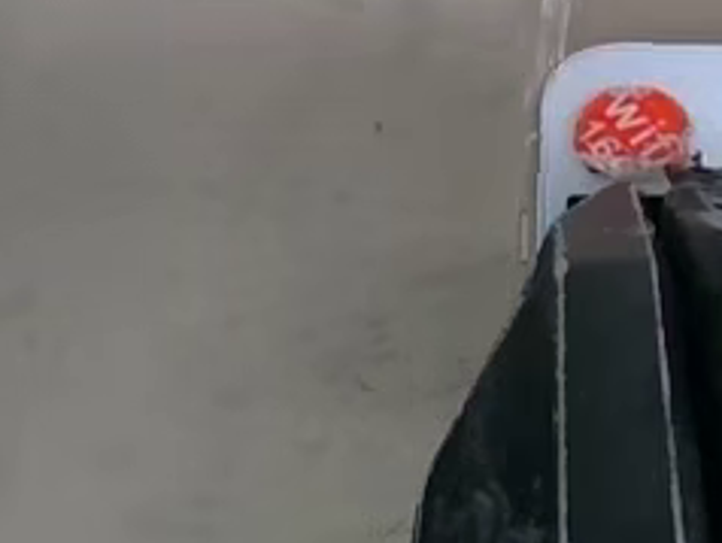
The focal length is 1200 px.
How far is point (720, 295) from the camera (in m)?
0.072
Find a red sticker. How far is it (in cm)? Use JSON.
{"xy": [632, 125], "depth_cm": 10.9}
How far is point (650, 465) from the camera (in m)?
0.060
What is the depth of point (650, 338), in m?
0.070
